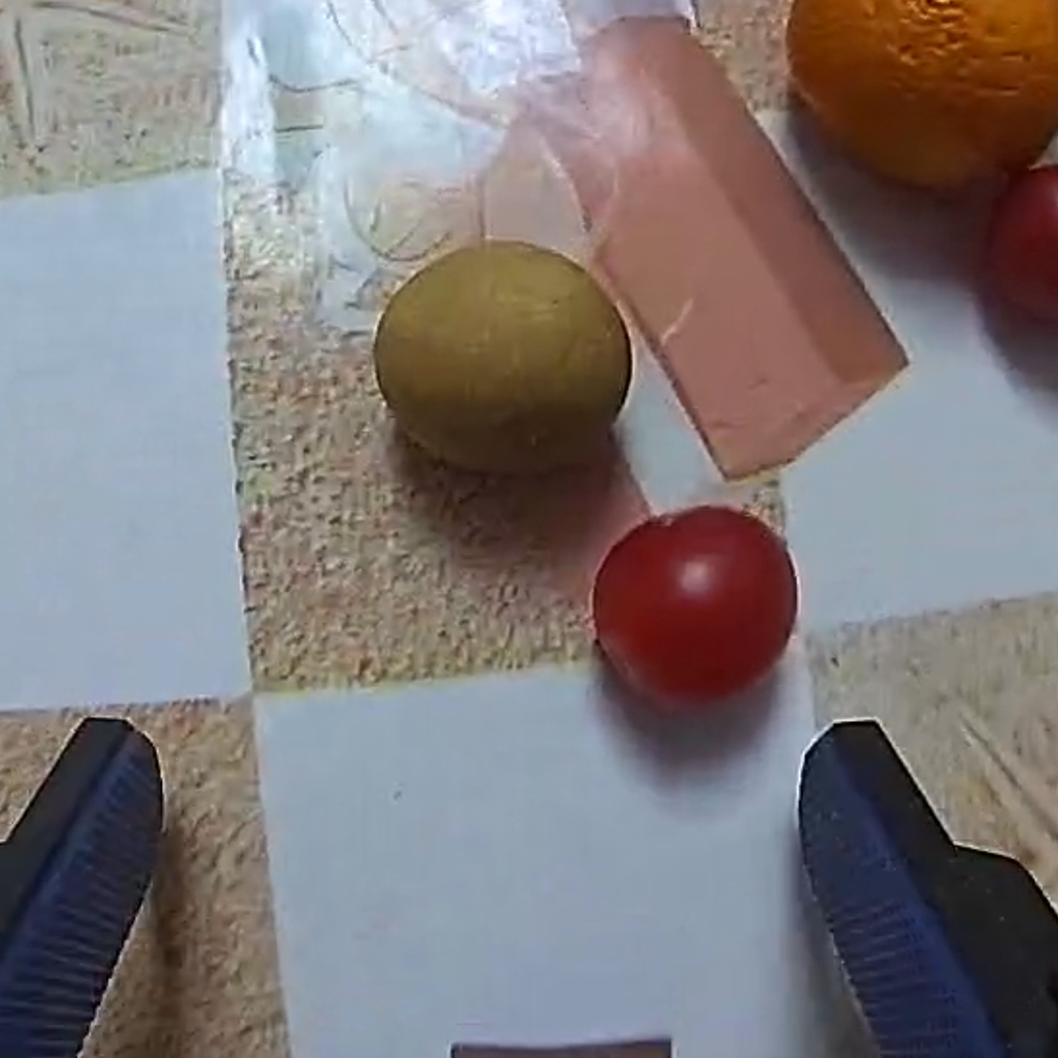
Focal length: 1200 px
How wide is the red cherry tomato at pixel column 693, row 594, for grasping purposes? Round it. Tell me briefly.
Roughly 2 centimeters.
depth from camera for the red cherry tomato at pixel column 693, row 594
Round it. Answer in a sentence.
It's roughly 12 centimeters from the lens.
